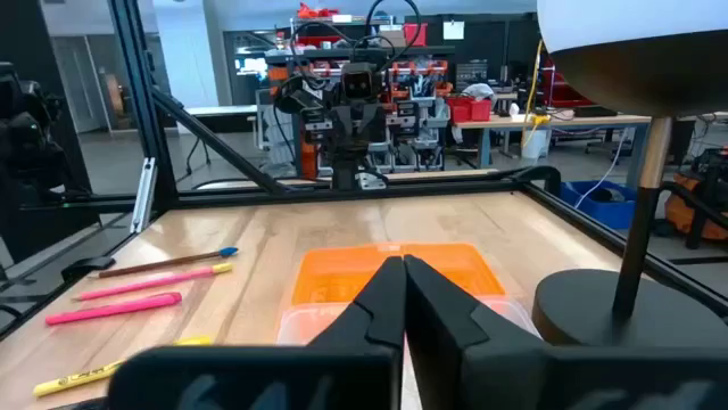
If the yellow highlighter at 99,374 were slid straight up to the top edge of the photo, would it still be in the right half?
No.
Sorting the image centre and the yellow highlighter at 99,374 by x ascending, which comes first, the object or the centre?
The object.
